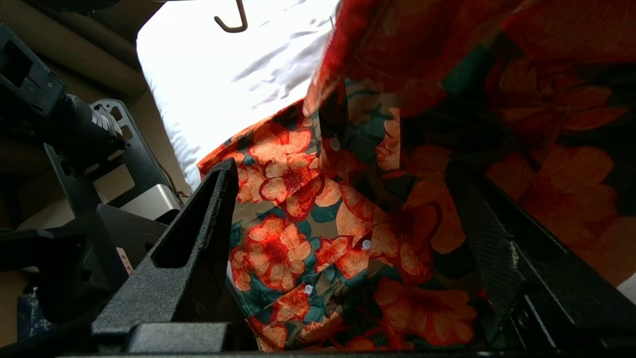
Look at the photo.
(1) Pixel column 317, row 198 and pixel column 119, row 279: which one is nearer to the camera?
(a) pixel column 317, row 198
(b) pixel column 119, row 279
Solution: b
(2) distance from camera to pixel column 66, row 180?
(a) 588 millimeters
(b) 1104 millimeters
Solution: a
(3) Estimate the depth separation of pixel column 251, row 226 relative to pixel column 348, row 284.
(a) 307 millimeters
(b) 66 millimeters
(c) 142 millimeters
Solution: b
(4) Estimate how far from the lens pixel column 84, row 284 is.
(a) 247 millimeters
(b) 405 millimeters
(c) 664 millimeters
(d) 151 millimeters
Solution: a
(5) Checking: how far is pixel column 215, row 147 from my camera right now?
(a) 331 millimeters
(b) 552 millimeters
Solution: b
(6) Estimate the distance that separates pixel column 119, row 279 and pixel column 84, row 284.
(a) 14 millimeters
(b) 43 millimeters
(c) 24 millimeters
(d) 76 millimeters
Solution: c
